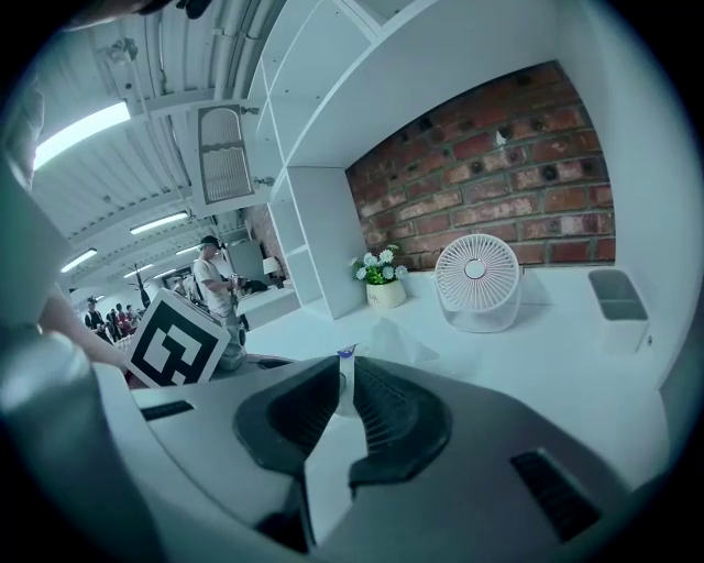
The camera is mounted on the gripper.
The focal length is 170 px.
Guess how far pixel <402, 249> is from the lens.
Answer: 2 feet.
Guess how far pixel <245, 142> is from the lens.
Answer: 2 feet.
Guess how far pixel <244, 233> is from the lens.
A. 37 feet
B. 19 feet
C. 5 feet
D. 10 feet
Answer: D.
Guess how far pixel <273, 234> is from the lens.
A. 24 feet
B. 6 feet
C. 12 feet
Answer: B.
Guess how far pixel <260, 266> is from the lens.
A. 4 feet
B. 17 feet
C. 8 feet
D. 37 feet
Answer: C.
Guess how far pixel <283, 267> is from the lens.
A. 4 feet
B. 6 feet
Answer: B.
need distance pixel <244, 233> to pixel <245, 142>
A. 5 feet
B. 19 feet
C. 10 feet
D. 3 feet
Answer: C.
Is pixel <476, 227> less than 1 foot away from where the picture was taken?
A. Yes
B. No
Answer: B.
